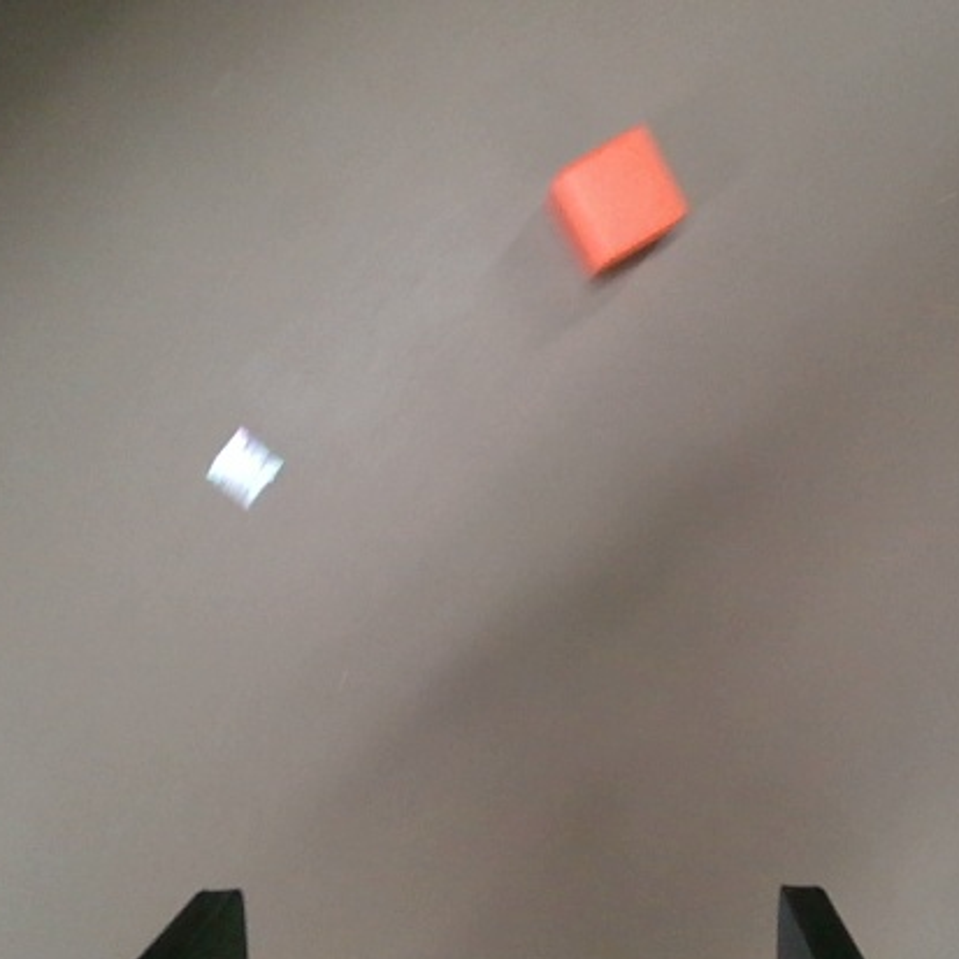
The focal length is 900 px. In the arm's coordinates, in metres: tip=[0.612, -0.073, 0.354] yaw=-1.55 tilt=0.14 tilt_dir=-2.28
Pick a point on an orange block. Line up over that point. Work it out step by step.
Orange block: at (618, 198)
Going straight down, the gripper lands at: (485, 561)
Gap right in the picture: about 0.073 m
Gap up in the picture: about 0.191 m
Picture right, in the arm's axes = (cos(yaw), sin(yaw)) = (cos(-1.55), sin(-1.55)) = (0.021, -1.000)
Picture up, in the arm's axes = (-sin(yaw), cos(yaw)) = (1.000, 0.021)
Move = gap right * picture right + gap up * picture up = 0.073 * (0.021, -1.000) + 0.191 * (1.000, 0.021) = (0.193, -0.069) m
Goal = tip + move = (0.612, -0.073) + (0.193, -0.069) = (0.805, -0.142) m
Distance to move = sqrt(0.193^2 + (-0.069)^2) = 0.205 m
Lined up before moving (within 0.02 m)? 0.205 >= 0.02, so no
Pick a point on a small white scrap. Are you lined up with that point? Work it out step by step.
Small white scrap: at (247, 465)
Going straight down, the gripper lands at: (485, 561)
Gap right in the picture: about -0.129 m
Gap up in the picture: about 0.060 m
Picture right, in the arm's axes = (cos(yaw), sin(yaw)) = (cos(-1.55), sin(-1.55)) = (0.021, -1.000)
Picture up, in the arm's axes = (-sin(yaw), cos(yaw)) = (1.000, 0.021)
Move = gap right * picture right + gap up * picture up = -0.129 * (0.021, -1.000) + 0.060 * (1.000, 0.021) = (0.057, 0.130) m
Goal = tip + move = (0.612, -0.073) + (0.057, 0.130) = (0.669, 0.057) m
Distance to move = sqrt(0.057^2 + 0.130^2) = 0.142 m
Lined up (within 0.02 m)? 0.142 >= 0.02, so no
